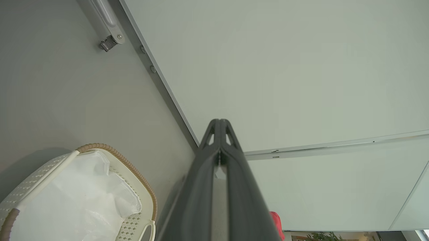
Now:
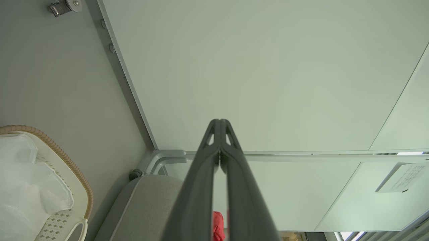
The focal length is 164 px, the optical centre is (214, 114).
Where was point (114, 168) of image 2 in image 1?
[169, 175]
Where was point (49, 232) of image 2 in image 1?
[125, 233]
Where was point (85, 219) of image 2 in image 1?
[153, 220]
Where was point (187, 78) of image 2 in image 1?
[222, 82]
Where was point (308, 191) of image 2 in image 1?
[377, 184]
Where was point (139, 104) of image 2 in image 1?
[182, 114]
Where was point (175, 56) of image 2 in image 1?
[208, 63]
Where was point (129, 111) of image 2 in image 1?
[174, 122]
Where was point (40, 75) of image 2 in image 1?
[102, 102]
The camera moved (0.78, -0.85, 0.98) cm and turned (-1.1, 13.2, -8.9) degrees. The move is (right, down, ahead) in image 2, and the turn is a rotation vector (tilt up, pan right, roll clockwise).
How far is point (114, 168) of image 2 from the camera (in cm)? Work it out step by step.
In image 1: (169, 175)
Lens distortion: small
Corrected for the turn = (169, 175) rotated by (1.1, -13.2, 8.9) degrees = (115, 166)
Shift in y = 166 - 168 = -2 px, too small to triangulate
Depth: about 69.9 cm
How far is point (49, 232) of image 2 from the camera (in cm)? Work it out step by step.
In image 1: (125, 233)
Lens distortion: too large to triangulate
Depth: about 35.8 cm
